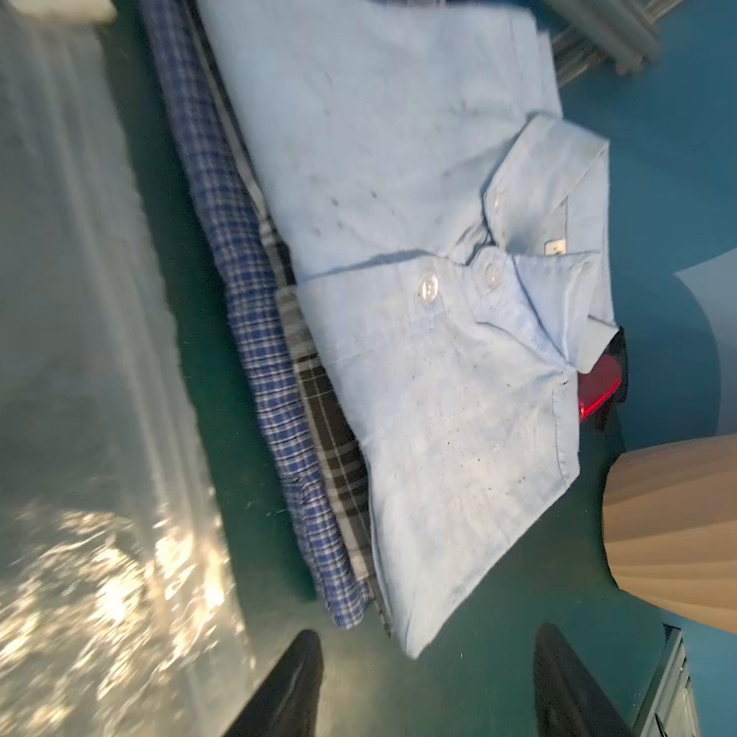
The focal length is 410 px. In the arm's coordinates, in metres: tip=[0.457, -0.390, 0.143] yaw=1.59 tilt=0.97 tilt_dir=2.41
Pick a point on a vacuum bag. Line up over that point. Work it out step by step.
Vacuum bag: pixel (37, 605)
Going straight down, the gripper lands at: (233, 535)
Offset right in the picture ≈ -0.061 m
Offset up in the picture ≈ -0.013 m
Picture right, in the arm's axes = (cos(yaw), sin(yaw)) = (cos(1.59), sin(1.59)) = (-0.019, 1.000)
Picture up, in the arm's axes = (-sin(yaw), cos(yaw)) = (-1.000, -0.019)
Move = offset right × picture right + offset up × picture up = -0.061 × (-0.019, 1.000) + (-0.013) × (-1.000, -0.019) = (0.014, -0.061) m
Target = tip + move = (0.457, -0.390) + (0.014, -0.061) = (0.471, -0.451) m
Distance to move = √(0.014² + (-0.061)²) = 0.063 m
Already lined up (within 0.02 m)? 0.063 ≥ 0.02, so no
